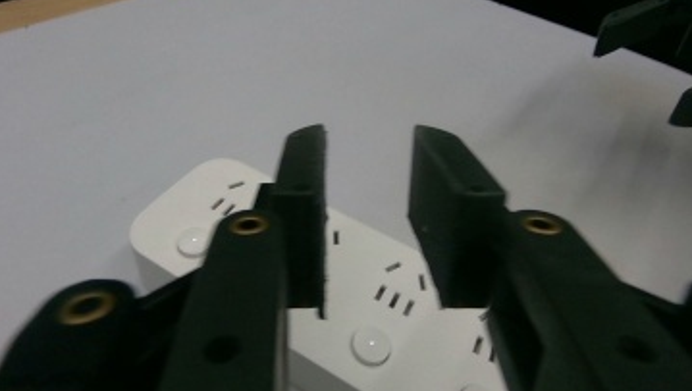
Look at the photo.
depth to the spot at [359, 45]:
37cm
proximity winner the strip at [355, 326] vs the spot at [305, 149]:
the spot at [305, 149]
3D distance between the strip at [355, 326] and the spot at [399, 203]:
10cm
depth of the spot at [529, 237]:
7cm
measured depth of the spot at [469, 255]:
8cm
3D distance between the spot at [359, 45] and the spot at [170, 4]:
18cm
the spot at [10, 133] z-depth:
24cm
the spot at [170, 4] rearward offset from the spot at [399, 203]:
13cm
